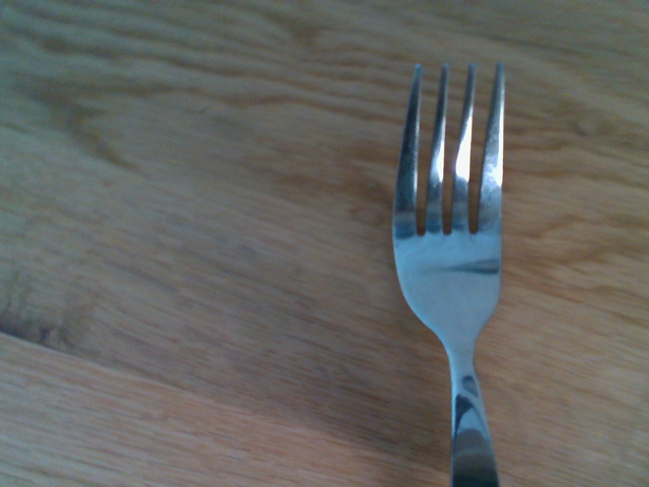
Question: Is it more than 0.29 m from the camera to the fork at pixel (449, 275)?
Answer: no

Question: What depth does the camera see the spot at (307, 264) at?
Answer: About 0.165 m from the camera.

Question: Quick one: depth of the spot at (439, 295)?
Answer: The camera is 0.159 m from the spot at (439, 295).

Question: Does the spot at (105, 331) sit beyond the 0.08 m mark from the camera?
Answer: yes

Question: What's the camera's distance to the spot at (218, 356)?
Answer: Close to 0.164 m.

